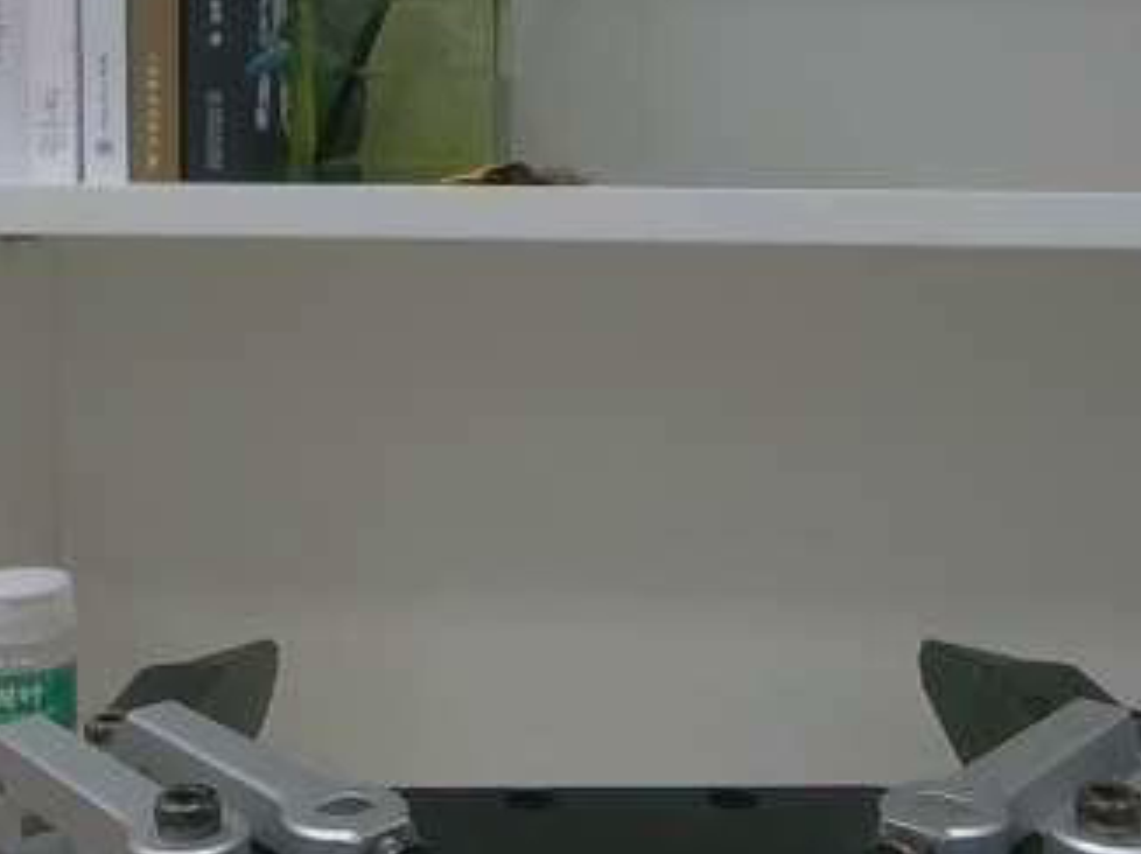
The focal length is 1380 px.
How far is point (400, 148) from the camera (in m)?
0.580
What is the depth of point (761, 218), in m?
0.453
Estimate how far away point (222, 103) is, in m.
0.525
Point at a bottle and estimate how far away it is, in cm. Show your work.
Pixel: (397, 54)
Opposite edges: (295, 49), (502, 49)
Apparent size = 502 - 295 = 207 px
Real size ≈ 8.8 cm
Depth = focal length * real size / apparent size = 1380 * 8.8 / 207 = 58.7 cm
